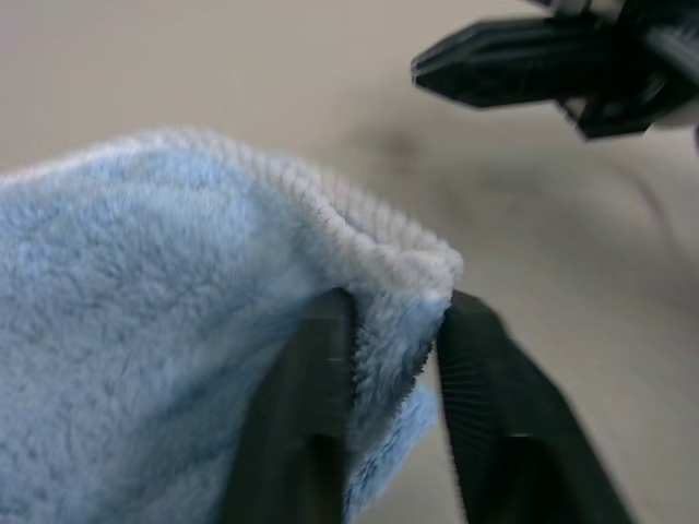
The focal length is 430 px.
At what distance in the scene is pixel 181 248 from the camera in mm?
100

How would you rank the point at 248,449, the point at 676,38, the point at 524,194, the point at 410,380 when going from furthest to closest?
the point at 524,194
the point at 676,38
the point at 410,380
the point at 248,449

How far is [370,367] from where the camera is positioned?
80 millimetres

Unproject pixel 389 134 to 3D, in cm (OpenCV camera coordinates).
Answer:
(2.2, -7.3, 24.2)

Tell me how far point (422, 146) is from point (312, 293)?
0.166m

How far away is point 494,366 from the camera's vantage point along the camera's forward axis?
0.069 metres

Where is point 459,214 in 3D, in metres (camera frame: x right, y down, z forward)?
(0.053, -0.024, 0.209)

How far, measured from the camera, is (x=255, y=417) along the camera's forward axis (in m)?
0.064

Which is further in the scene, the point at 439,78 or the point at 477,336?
the point at 439,78

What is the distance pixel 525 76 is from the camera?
0.522 ft

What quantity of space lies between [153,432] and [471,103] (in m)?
0.160

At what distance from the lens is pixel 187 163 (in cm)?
11.0

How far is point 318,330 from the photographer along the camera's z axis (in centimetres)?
7.4

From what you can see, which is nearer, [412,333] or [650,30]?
[412,333]

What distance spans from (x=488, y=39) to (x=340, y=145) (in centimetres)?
9.5

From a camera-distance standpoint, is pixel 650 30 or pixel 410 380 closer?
pixel 410 380

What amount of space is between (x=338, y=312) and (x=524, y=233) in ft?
0.513

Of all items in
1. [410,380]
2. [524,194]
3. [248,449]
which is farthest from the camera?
[524,194]

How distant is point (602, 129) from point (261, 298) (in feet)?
0.519

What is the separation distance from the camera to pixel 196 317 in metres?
0.098

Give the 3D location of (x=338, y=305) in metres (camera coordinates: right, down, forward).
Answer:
(-0.002, 0.008, 0.081)

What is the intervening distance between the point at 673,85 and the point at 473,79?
0.070 metres

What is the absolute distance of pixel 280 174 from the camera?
0.349ft
